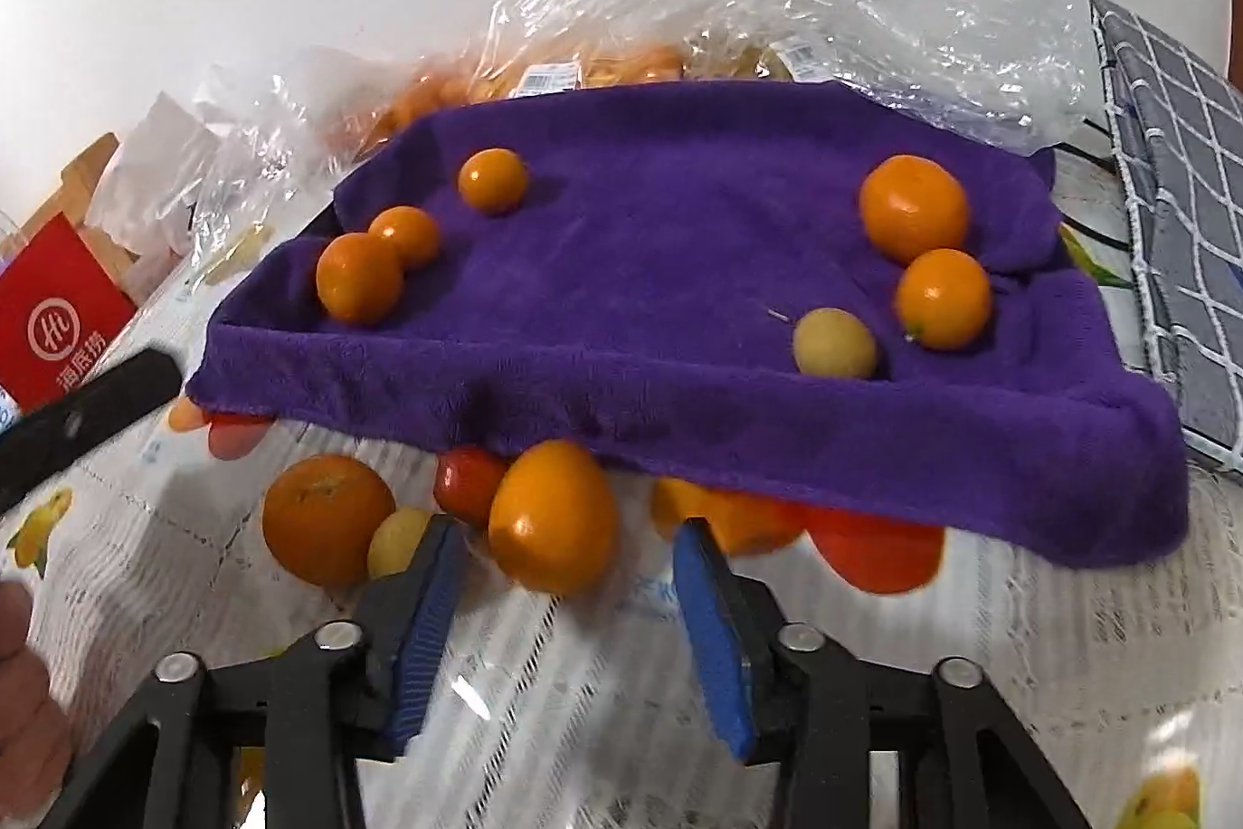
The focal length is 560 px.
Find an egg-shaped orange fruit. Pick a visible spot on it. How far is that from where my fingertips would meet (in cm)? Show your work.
Where the fingertips would meet: pixel (570, 541), depth ≈ 12.9 cm
Egg-shaped orange fruit: pixel (553, 515), depth ≈ 12.6 cm
Ahead = object depth - fingertip depth = 12.6 - 12.9 = -0.3 cm
Right of the fingertips ≈ -0.4 cm
Down from the fingertips ≈ -0.7 cm
Distance = sqrt(ahead^2 + right^2 + down^2) = sqrt((-0.3)^2 + (-0.4)^2 + (-0.7)^2) = 0.9 cm
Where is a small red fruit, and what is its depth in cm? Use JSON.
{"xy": [467, 483], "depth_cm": 14.7}
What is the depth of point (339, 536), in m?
0.139
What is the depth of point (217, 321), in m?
0.212
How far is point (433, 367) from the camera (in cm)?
15.5
